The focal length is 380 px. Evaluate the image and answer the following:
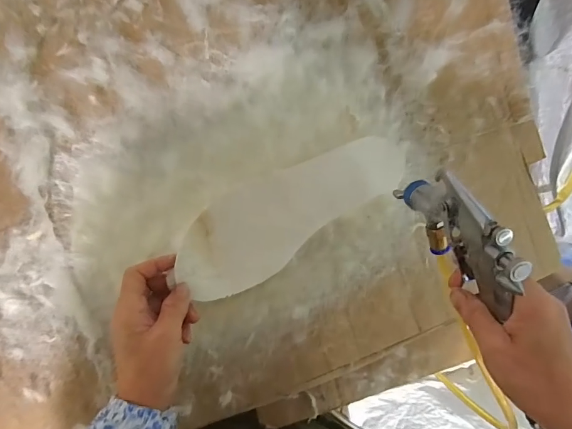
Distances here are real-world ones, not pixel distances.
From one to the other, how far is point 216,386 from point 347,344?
0.144 metres

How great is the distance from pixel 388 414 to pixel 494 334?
74.4 centimetres

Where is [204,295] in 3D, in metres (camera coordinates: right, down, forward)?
(-0.077, 0.077, 0.358)

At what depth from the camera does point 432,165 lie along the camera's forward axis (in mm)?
448

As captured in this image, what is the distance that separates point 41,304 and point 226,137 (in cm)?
26.4

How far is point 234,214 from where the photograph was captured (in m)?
0.388

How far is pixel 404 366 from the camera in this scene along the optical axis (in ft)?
1.476

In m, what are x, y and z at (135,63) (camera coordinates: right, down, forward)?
(-0.152, -0.152, 0.381)

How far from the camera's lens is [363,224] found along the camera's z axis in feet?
1.396

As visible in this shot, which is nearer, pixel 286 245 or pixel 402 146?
pixel 286 245

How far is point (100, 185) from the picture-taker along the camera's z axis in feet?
1.257

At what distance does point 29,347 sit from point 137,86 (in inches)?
11.50

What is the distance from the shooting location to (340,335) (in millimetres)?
410

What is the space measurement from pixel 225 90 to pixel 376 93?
176 mm

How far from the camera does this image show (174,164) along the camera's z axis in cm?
39.7

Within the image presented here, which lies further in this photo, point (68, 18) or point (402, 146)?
point (402, 146)

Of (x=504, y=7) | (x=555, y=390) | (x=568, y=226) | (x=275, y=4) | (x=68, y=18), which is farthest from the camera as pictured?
(x=568, y=226)

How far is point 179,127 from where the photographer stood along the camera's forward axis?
0.400 meters

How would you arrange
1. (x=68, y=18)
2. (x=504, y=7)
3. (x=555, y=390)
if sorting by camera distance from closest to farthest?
1. (x=555, y=390)
2. (x=68, y=18)
3. (x=504, y=7)

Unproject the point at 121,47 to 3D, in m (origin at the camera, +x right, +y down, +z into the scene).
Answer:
(-0.160, -0.163, 0.370)

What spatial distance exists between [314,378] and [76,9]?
44.3 cm

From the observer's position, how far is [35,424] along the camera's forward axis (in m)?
0.383
